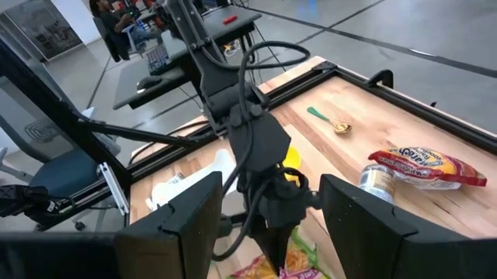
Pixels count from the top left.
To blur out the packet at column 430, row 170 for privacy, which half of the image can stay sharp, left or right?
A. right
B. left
B. left
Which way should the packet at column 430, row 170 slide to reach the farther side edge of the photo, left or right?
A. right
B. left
B. left
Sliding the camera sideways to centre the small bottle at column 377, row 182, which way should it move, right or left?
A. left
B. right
B. right
